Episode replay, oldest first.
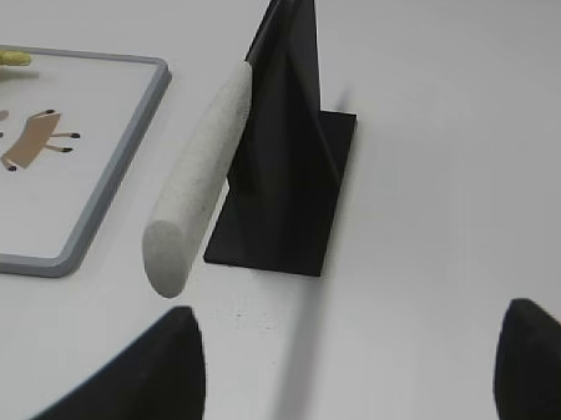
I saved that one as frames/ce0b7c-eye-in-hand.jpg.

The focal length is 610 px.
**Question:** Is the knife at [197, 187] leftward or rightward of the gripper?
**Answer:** left

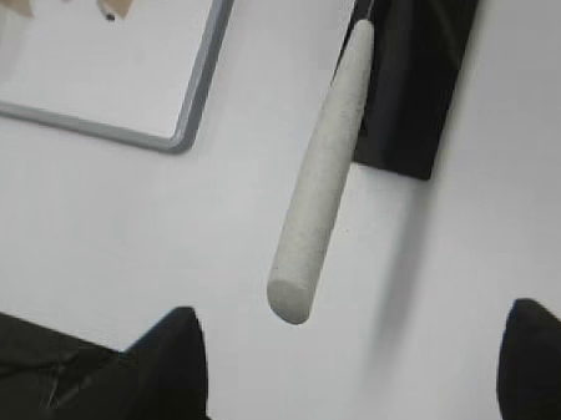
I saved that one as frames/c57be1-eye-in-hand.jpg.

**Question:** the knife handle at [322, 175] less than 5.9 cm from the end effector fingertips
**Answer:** no

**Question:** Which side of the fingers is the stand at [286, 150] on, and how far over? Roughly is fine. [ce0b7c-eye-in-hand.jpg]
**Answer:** left by 4 cm

